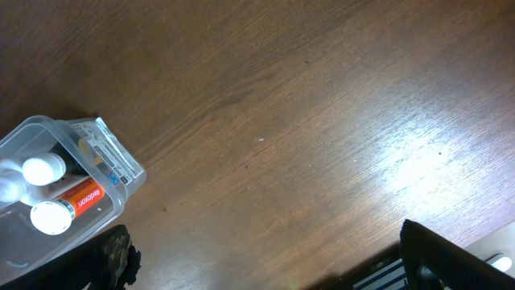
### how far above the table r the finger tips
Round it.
The tips are 27 cm up.

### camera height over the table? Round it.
It's 35 cm up.

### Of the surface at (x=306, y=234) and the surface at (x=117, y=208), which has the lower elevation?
It's the surface at (x=306, y=234).

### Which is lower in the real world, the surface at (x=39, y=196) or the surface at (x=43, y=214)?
The surface at (x=39, y=196) is lower.

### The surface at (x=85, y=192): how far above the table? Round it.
Its height is 10 cm.

